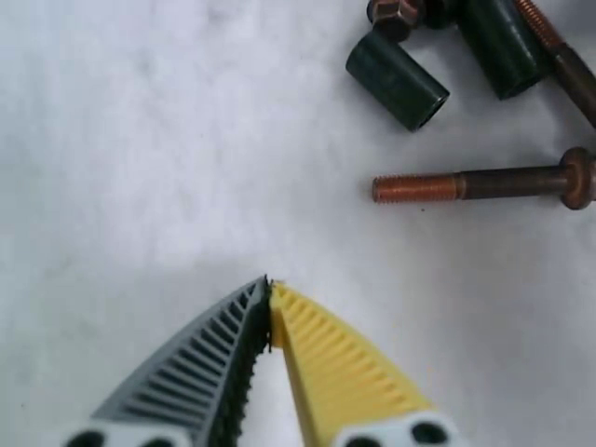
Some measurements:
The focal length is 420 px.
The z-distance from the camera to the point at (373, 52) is 5.3 in.
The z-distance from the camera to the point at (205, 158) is 5.8 in.
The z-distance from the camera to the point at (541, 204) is 5.6 in.
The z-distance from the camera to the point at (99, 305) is 5.5 in.
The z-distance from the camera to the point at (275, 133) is 5.8 in.
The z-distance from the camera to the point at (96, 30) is 6.1 in.
